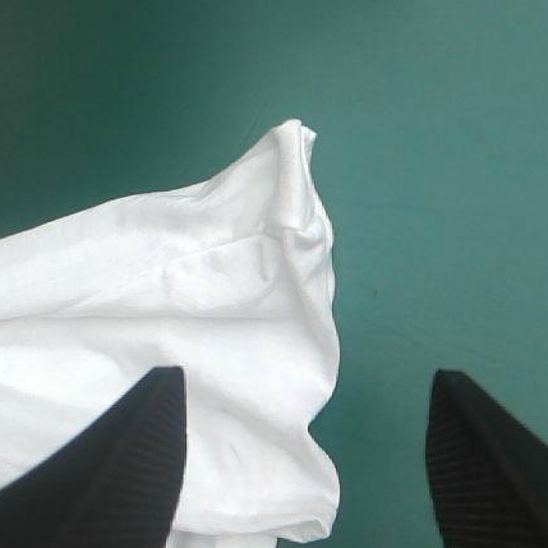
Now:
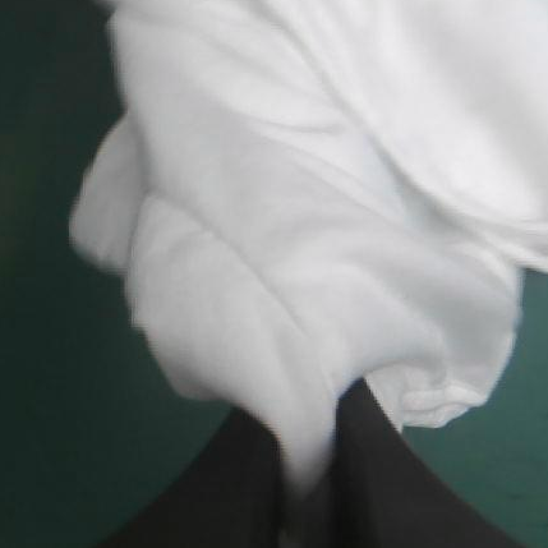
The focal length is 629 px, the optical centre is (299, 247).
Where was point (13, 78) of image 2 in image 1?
out of view
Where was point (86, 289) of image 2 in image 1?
out of view
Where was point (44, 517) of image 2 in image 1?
out of view
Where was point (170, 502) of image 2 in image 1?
on the gripper
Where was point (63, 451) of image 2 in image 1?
out of view
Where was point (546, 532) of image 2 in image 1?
out of view
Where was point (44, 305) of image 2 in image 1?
out of view
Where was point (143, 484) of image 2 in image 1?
out of view
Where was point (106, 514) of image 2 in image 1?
out of view
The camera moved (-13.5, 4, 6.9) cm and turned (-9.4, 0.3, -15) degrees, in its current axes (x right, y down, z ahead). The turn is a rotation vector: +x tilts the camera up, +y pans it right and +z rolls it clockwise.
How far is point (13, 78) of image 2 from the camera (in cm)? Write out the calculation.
Same point in image 1: out of view, so can't triangulate
Depth ≈ 25.1 cm
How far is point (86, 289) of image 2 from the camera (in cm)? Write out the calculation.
Same point in image 1: out of view, so can't triangulate
Depth ≈ 25.4 cm
